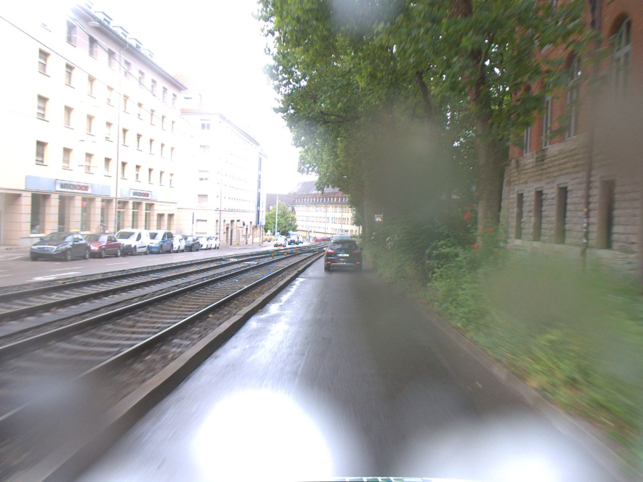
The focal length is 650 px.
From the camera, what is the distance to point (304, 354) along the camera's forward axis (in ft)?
28.5

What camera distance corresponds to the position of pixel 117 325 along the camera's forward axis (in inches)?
463

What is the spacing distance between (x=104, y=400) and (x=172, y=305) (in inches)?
338

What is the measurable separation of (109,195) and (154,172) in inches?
489

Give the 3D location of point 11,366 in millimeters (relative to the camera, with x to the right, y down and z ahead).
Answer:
(-3758, 1448, 8022)

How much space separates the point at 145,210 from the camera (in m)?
63.0

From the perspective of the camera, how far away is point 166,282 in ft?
71.8

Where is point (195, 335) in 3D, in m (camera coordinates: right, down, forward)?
(-2.08, 1.50, 10.87)

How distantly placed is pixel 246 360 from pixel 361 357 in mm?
1491

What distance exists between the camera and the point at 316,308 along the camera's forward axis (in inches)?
579

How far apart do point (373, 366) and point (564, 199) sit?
54.9 feet

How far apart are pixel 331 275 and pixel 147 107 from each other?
138 ft

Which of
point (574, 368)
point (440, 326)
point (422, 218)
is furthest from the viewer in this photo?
point (422, 218)

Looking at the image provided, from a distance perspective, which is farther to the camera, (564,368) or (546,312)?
(546,312)

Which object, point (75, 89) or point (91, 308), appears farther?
point (75, 89)

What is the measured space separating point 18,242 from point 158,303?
1143 inches

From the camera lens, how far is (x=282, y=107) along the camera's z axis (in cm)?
3213

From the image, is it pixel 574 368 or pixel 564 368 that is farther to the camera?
pixel 564 368

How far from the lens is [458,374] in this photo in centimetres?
747

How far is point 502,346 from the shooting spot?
7.98m

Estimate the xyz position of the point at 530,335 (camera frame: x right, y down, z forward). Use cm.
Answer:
(217, 93, 666)

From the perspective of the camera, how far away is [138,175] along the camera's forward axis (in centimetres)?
6177

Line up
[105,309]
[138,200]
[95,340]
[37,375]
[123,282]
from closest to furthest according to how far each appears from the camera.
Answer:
[37,375] → [95,340] → [105,309] → [123,282] → [138,200]
